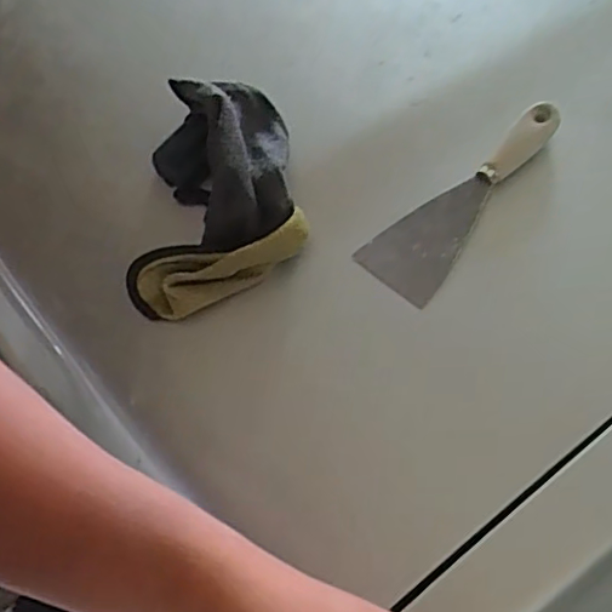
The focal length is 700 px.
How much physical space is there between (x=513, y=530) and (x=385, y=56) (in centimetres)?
41.6

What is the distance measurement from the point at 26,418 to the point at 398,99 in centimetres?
44.4

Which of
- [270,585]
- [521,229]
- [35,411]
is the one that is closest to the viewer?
[270,585]

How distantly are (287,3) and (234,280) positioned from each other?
48.5 cm

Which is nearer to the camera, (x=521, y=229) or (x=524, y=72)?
(x=521, y=229)

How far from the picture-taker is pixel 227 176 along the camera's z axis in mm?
558

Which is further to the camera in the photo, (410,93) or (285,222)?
(410,93)

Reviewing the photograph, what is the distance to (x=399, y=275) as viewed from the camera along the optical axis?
1.789ft

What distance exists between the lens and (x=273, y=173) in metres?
0.547

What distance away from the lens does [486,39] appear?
63.3 cm

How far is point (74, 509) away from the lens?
0.966ft

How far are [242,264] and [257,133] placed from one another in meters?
0.120

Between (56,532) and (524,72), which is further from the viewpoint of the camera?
(524,72)

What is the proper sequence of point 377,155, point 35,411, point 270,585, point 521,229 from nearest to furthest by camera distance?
point 270,585, point 35,411, point 521,229, point 377,155

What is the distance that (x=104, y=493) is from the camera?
29.9cm

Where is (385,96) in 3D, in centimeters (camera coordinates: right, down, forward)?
(7.1, -18.7, 63.0)

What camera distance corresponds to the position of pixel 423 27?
632mm

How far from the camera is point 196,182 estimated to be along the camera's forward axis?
0.599 m

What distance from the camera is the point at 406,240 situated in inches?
21.79

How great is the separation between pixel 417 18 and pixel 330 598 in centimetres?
51.9

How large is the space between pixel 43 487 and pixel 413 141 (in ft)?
1.391

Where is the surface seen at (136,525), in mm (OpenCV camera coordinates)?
(-71, 92, 292)

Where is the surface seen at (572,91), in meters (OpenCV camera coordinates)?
(0.219, -0.177, 0.586)
